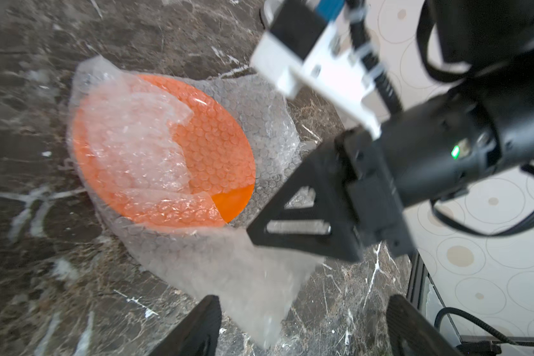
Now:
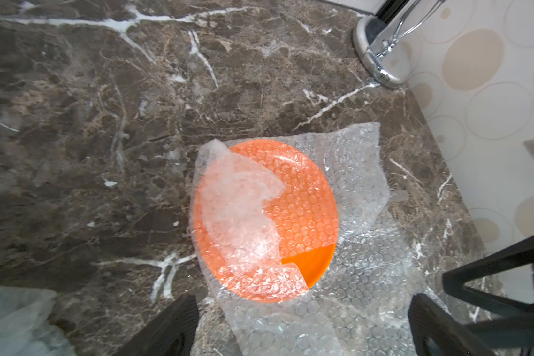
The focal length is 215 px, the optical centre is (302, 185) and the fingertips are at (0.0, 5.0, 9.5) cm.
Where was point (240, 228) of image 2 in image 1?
[140, 152]
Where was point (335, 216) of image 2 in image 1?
[251, 160]
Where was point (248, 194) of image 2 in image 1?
[149, 116]
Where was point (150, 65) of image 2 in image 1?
out of view
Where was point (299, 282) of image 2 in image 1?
[214, 210]
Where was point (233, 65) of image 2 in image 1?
[123, 1]
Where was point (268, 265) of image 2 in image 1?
[177, 193]
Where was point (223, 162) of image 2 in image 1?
[114, 82]
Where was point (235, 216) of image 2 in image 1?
[134, 139]
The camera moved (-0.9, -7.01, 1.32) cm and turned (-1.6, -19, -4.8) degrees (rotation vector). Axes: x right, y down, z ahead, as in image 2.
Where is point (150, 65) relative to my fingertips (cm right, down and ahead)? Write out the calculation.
Match in image 1: out of view, so can't triangulate
Depth ~ 21.3 cm
Right of the camera ~ -15.1 cm
Down from the camera ~ -11.1 cm
From the fingertips = (right, down, depth) - fingertips = (-15.1, -11.1, 21.3) - (0.0, 5.0, 9.5) = (-15.1, -16.1, 11.8) cm
Between the fingers? no
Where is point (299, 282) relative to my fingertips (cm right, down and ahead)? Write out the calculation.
Match in image 1: (214, 210)
Lens distortion: small
With the camera's turn undone = (214, 210) rotated by (1.6, 19, 4.8) degrees = (288, 198)
Disparity in y = 198 - 282 = -84 px
Pixels from centre = 198 - 185 = 13 px
Depth = (focal length * move down - pixels from centre * move ahead) / disparity = (215 * (-7.01) - 13 * 1.32) / (-84) = (-1507.15 - 17.16) / (-84) = -1524.31 / (-84) = 18.1 cm
Right of the camera ~ -0.3 cm
Down from the camera ~ 7.7 cm
From the fingertips = (right, down, depth) - fingertips = (-0.3, 7.7, 18.1) - (0.0, 5.0, 9.5) = (-0.3, 2.7, 8.6) cm
Between the fingers? no
